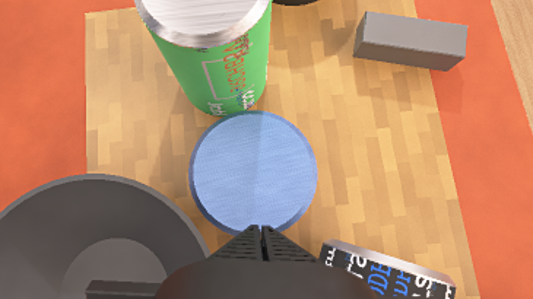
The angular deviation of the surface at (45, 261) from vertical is 42 deg.
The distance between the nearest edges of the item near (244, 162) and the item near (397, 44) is 80 millimetres.
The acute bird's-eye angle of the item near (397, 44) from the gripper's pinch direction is 9 deg.
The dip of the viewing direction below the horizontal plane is 79 deg.
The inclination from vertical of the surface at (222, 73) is 0 deg.
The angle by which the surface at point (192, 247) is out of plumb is 37 deg.
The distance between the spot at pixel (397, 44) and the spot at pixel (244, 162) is 138 millimetres.
